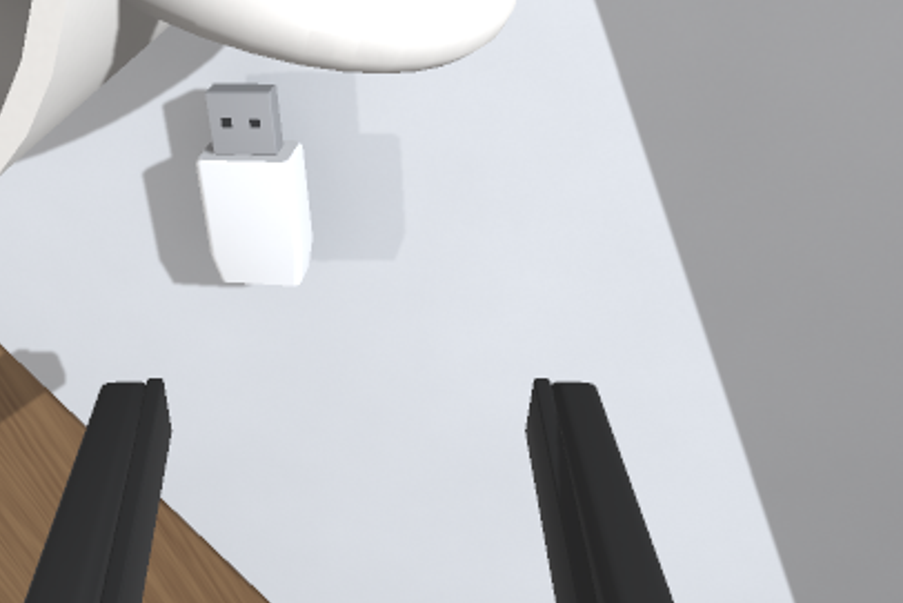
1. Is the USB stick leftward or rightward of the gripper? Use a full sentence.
With respect to the fingers, the USB stick is located on the left.
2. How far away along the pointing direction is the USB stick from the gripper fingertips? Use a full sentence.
The USB stick lies ahead of the gripper tips, along the gripper axis, by 66 mm.
